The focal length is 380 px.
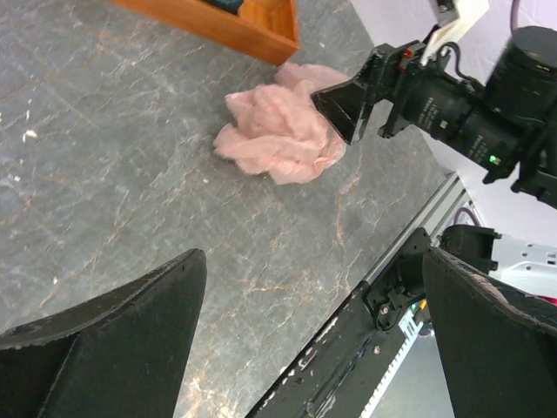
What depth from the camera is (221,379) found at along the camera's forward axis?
379 millimetres

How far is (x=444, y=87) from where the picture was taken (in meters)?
0.33

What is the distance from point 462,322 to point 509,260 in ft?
1.31

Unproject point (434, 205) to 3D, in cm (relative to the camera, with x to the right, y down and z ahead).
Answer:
(29.1, -0.7, 67.3)

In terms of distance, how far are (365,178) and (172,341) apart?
1.646ft

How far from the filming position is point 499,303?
84 millimetres

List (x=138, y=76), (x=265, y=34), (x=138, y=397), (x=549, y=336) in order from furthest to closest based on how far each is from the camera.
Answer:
(x=265, y=34) → (x=138, y=76) → (x=138, y=397) → (x=549, y=336)

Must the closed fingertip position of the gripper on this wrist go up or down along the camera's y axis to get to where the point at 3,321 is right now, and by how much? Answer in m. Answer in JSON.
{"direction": "down", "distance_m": 0.065}

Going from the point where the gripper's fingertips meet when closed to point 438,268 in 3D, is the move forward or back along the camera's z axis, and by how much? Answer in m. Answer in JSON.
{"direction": "back", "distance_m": 0.024}

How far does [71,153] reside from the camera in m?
0.36

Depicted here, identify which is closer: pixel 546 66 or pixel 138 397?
pixel 138 397

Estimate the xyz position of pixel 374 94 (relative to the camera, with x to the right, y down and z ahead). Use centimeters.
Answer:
(8.7, -10.4, 33.3)

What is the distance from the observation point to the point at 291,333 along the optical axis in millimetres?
436

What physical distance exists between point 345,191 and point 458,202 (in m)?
0.32

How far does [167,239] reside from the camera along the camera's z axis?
1.263 ft

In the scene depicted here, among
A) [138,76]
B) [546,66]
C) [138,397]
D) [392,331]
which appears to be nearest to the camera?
[138,397]

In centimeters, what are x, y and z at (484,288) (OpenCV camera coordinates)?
(5.5, 2.1, 9.4)

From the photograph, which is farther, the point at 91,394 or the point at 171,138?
the point at 171,138

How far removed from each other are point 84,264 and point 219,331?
0.14m

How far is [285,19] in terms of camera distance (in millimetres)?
520

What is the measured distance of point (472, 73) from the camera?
640 mm

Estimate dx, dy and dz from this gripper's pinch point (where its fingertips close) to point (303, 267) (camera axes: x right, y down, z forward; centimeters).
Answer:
(1.8, 5.4, 32.1)

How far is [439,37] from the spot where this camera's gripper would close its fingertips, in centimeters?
26.7

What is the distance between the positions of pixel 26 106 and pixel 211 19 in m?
0.21

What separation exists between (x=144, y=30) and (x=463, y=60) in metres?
0.53

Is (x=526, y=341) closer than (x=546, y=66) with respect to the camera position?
Yes

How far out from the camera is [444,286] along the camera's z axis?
0.12 metres
